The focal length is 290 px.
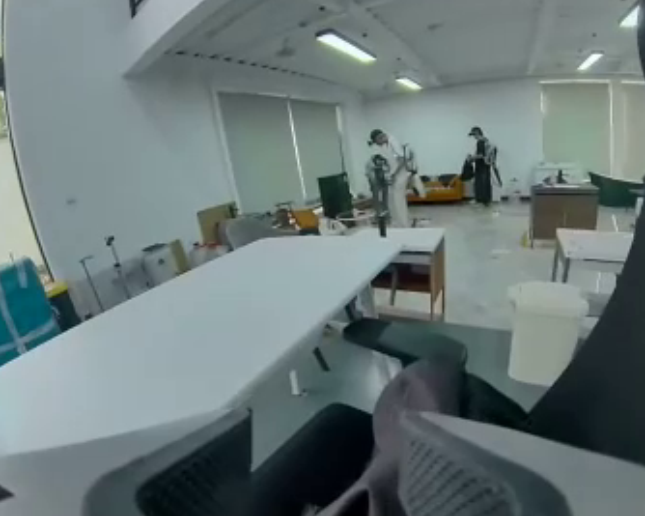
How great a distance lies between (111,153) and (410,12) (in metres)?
3.505

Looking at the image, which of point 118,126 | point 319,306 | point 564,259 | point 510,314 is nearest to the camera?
point 319,306

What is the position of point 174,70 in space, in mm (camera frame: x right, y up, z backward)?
(-1743, 2217, -2913)

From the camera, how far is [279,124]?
4.559 m

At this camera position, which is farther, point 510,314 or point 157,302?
point 510,314

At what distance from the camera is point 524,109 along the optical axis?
442.4 centimetres

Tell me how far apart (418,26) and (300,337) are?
4.070m

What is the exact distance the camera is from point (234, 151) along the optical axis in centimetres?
385.4

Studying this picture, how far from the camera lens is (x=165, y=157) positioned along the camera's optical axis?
300.2cm

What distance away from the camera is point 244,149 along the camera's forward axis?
3.990m

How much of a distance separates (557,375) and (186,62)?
4359mm

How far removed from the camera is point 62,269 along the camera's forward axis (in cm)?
222.5

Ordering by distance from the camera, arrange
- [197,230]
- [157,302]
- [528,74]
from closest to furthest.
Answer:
[157,302] < [197,230] < [528,74]

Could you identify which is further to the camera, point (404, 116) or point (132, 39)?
point (404, 116)

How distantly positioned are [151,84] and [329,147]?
3625mm

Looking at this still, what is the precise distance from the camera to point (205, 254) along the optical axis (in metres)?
2.906

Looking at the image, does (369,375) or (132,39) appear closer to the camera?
(369,375)

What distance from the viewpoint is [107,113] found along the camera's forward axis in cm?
240.4

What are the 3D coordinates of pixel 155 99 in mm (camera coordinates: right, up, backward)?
(-1863, 1775, -2792)

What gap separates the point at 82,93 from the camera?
2.162 m

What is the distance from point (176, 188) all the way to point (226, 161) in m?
0.831

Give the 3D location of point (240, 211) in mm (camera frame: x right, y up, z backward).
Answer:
(-1160, 656, -4018)

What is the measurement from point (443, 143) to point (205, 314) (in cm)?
597.9
